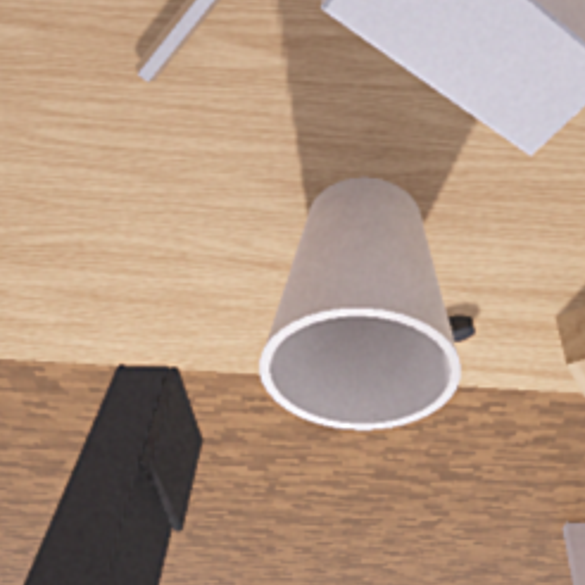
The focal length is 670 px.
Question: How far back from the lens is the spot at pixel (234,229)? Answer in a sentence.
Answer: The estimated depth of the spot at pixel (234,229) from the camera is 29.1 cm.

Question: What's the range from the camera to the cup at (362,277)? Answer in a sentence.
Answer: The camera sees the cup at (362,277) at a depth of 21.4 cm.

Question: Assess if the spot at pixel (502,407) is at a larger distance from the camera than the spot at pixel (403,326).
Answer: yes

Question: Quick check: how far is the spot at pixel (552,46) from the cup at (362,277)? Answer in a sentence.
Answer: Taking depth into account, the spot at pixel (552,46) and the cup at (362,277) are 9.5 cm apart.

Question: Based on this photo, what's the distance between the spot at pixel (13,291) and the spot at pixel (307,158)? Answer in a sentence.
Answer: Between the spot at pixel (13,291) and the spot at pixel (307,158), the distance is 16.4 cm.

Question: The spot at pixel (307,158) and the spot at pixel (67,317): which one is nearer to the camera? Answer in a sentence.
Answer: Depth-wise, of the spot at pixel (307,158) and the spot at pixel (67,317), the nearer is the spot at pixel (307,158).

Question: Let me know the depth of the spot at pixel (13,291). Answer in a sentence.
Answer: The camera is separated from the spot at pixel (13,291) by 33.4 cm.

